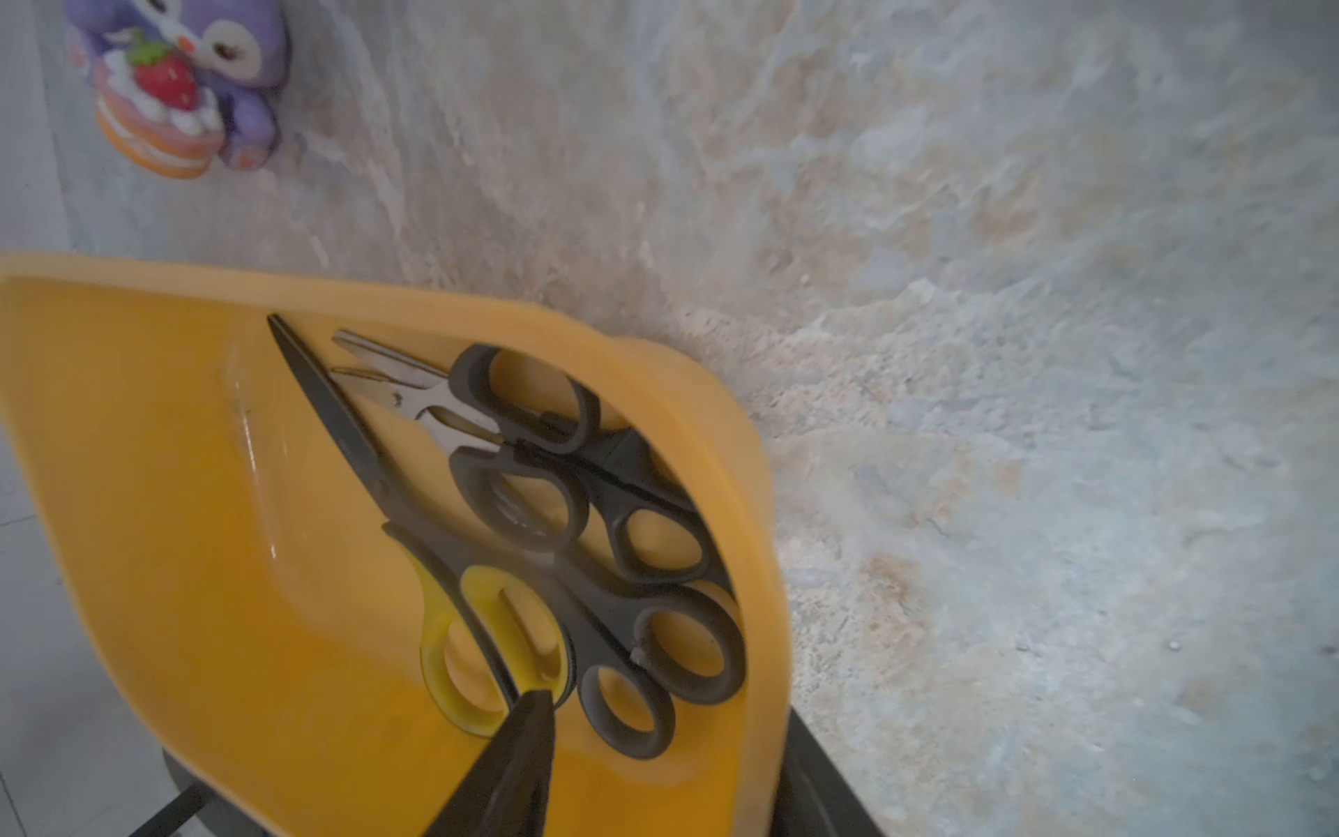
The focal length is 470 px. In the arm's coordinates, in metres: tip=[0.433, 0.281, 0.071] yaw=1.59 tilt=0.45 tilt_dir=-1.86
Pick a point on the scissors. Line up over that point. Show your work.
Scissors: pixel (602, 608)
Spot straight below the gripper: (716, 585)
Offset right in the image ≈ -0.036 m
Offset up in the image ≈ -0.017 m
Image right, in the arm's axes = (cos(yaw), sin(yaw)) = (cos(1.59), sin(1.59)) = (-0.019, 1.000)
Image up, in the arm's axes = (-sin(yaw), cos(yaw)) = (-1.000, -0.019)
Move = offset right × image right + offset up × image up = -0.036 × (-0.019, 1.000) + (-0.017) × (-1.000, -0.019) = (0.018, -0.036) m
Target = tip + move = (0.433, 0.281) + (0.018, -0.036) = (0.451, 0.245) m
Distance to move = √(0.018² + (-0.036)²) = 0.040 m
Already lined up (within 0.02 m)? 0.040 ≥ 0.02, so no
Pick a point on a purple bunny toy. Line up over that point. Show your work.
Purple bunny toy: pixel (230, 36)
Spot straight below the gripper: (716, 585)
Offset right in the image ≈ -0.143 m
Offset up in the image ≈ 0.136 m
Image right, in the arm's axes = (cos(yaw), sin(yaw)) = (cos(1.59), sin(1.59)) = (-0.019, 1.000)
Image up, in the arm's axes = (-sin(yaw), cos(yaw)) = (-1.000, -0.019)
Move = offset right × image right + offset up × image up = -0.143 × (-0.019, 1.000) + 0.136 × (-1.000, -0.019) = (-0.133, -0.146) m
Target = tip + move = (0.433, 0.281) + (-0.133, -0.146) = (0.300, 0.135) m
Distance to move = √((-0.133)² + (-0.146)²) = 0.197 m
Already lined up (within 0.02 m)? 0.197 ≥ 0.02, so no
